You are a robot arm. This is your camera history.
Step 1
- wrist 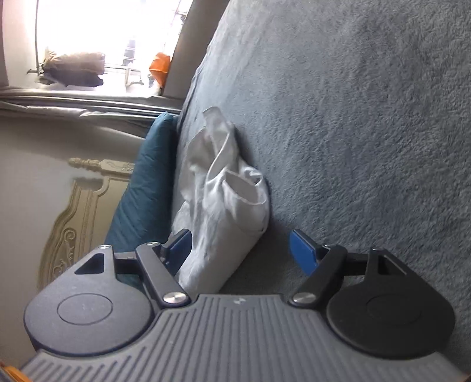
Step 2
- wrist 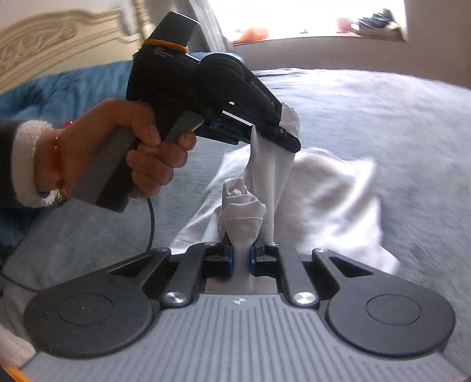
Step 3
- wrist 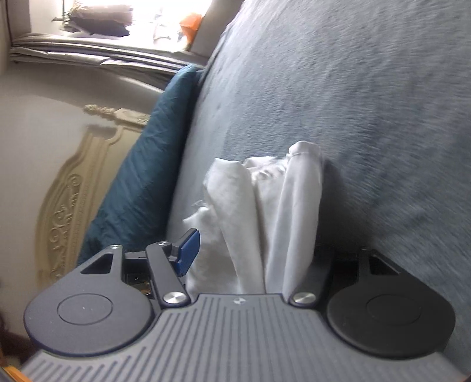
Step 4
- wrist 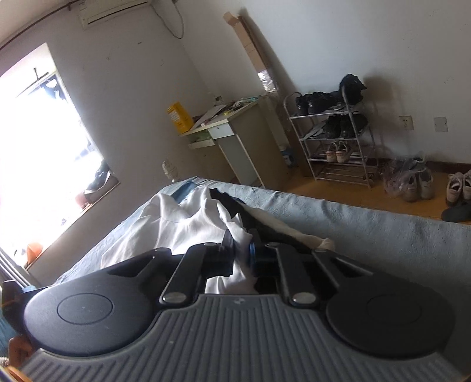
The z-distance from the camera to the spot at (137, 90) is 68.7 inches.
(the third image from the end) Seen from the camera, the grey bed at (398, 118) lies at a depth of 15.7 inches.
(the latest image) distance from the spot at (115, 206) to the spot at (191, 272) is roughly 78.8 inches
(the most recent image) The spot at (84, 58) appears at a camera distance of 55.4 inches.
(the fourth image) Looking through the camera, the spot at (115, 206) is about 68.4 inches away.
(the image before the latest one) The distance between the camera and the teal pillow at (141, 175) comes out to 31.8 inches.
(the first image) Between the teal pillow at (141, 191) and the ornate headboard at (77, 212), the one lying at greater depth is the ornate headboard.
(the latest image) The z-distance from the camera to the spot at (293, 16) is 40.3 inches.
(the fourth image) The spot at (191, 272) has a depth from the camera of 2.8 inches.
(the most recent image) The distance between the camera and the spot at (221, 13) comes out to 52.2 inches.
